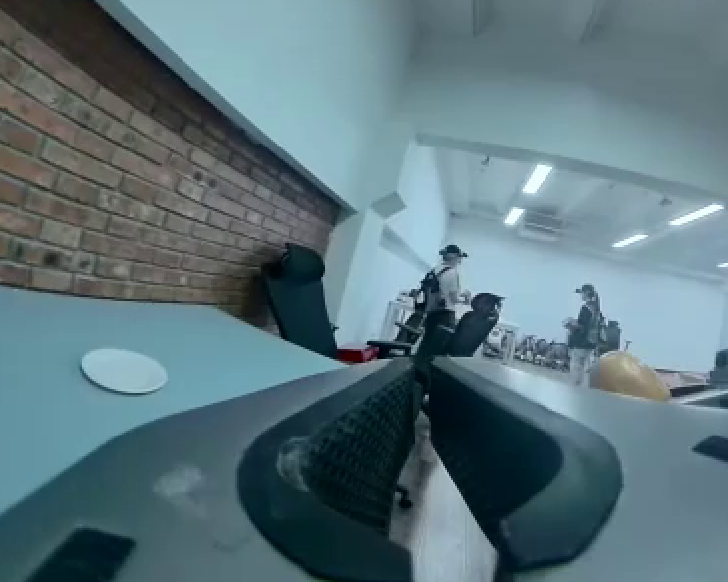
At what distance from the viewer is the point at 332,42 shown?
1.060 m

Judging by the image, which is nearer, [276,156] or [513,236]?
[276,156]

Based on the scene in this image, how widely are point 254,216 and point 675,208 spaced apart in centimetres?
506.1

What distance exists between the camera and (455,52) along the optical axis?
5.906ft

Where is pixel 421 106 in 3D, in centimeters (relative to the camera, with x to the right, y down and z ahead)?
(40.1, -134.8, 190.9)

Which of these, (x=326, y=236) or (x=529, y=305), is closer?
(x=326, y=236)

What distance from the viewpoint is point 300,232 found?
5.378 feet

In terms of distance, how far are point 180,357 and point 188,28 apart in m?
0.802

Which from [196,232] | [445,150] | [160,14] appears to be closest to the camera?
[160,14]

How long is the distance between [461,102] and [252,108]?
1629 mm

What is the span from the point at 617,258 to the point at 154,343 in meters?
6.360

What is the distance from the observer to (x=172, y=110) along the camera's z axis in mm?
746

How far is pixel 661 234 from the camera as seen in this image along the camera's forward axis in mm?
3630

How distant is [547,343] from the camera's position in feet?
16.200

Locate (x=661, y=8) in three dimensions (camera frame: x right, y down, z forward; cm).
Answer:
(207.8, -187.0, 86.3)

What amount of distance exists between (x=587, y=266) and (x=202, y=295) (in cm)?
581.4

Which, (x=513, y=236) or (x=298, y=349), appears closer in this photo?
(x=298, y=349)

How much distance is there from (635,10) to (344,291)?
2.982m

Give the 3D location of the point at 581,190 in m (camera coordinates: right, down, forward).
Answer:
(3.072, -1.300, 3.421)

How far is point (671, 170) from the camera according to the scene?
52.76 inches

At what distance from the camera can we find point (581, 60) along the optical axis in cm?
146.3

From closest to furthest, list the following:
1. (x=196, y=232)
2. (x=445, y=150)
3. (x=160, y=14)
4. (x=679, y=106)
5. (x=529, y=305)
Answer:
(x=160, y=14) → (x=196, y=232) → (x=679, y=106) → (x=445, y=150) → (x=529, y=305)

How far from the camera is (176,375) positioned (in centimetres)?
58.7
